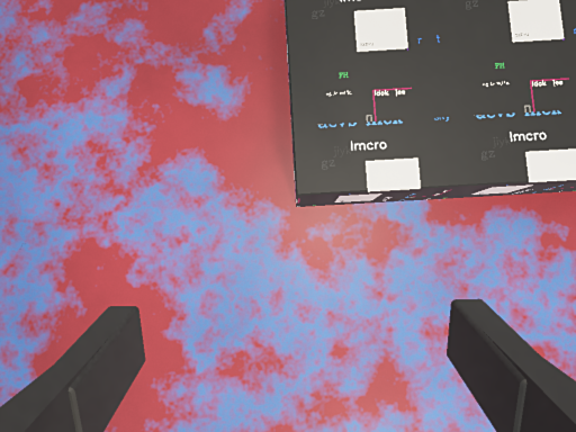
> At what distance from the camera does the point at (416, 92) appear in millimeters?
211 millimeters
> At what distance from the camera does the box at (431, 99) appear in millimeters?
211 millimeters
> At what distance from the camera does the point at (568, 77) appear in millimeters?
210 millimeters
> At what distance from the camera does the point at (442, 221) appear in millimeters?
256 millimeters
